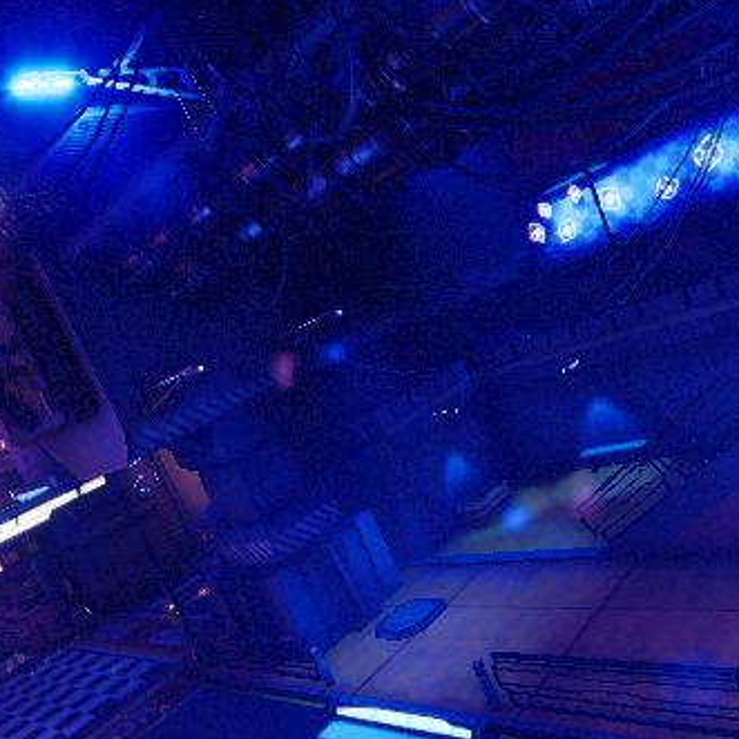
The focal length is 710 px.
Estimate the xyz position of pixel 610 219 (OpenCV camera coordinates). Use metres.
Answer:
(9.66, -5.86, 28.42)

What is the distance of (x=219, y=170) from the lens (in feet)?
47.3

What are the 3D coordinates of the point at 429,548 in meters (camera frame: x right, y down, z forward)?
(2.07, 6.04, 23.45)

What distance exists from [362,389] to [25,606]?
32044 mm

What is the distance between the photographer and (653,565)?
16715mm

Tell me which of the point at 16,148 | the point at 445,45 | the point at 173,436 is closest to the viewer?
the point at 445,45

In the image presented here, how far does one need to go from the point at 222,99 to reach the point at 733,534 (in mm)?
13774

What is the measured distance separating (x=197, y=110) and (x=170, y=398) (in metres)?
8.29

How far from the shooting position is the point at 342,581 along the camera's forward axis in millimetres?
20791

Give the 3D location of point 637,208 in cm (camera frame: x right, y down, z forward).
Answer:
(1042, -612, 2756)

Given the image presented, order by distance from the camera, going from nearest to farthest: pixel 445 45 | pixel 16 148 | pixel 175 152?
pixel 445 45 < pixel 175 152 < pixel 16 148

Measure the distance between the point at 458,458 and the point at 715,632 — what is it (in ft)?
42.6

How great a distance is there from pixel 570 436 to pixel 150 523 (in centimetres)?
2304

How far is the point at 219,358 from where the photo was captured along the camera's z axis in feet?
64.7

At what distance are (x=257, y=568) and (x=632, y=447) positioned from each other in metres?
12.7

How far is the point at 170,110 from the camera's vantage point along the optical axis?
11.9m

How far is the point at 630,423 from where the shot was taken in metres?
23.5

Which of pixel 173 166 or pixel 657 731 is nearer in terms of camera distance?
pixel 657 731

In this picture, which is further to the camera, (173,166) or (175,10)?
(173,166)

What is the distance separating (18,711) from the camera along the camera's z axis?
26892 mm

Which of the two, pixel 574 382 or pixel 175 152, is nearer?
pixel 175 152

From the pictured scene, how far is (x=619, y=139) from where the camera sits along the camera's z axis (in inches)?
390

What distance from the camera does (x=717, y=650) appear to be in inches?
498
